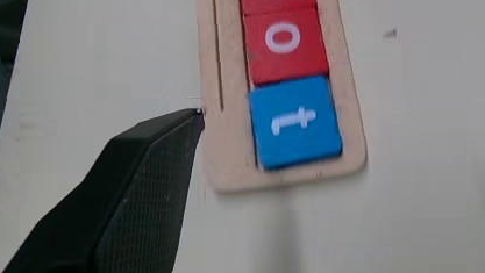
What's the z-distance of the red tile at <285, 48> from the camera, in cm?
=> 18.3
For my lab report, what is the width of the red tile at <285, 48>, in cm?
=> 3.1
